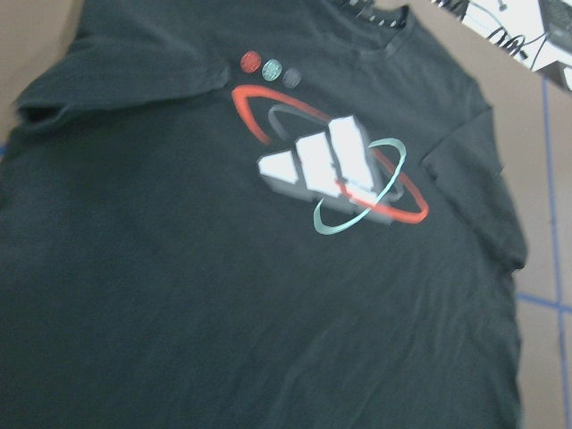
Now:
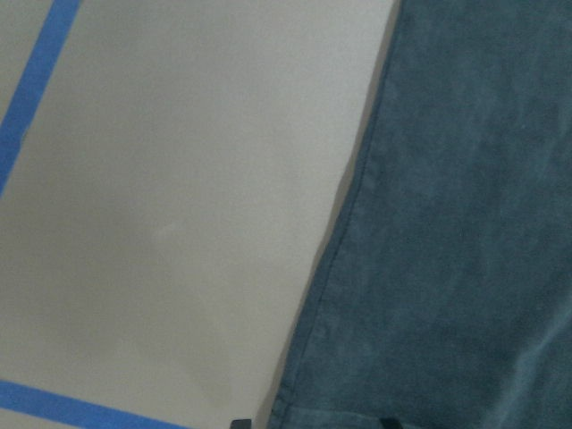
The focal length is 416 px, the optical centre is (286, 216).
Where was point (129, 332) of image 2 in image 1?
out of view
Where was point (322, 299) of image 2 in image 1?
out of view
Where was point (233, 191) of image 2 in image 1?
out of view
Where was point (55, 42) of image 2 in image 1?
out of view
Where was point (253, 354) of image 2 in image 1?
out of view
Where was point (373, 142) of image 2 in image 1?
out of view
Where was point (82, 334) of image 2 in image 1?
out of view
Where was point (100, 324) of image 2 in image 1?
out of view
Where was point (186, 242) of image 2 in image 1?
out of view
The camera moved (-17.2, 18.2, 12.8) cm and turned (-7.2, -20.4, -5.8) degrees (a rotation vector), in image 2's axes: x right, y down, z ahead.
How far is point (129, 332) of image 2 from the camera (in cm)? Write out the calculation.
Same point in image 1: out of view, so can't triangulate
Depth ≈ 16.5 cm
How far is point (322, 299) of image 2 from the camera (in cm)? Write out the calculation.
Same point in image 1: out of view, so can't triangulate
Depth ≈ 17.8 cm
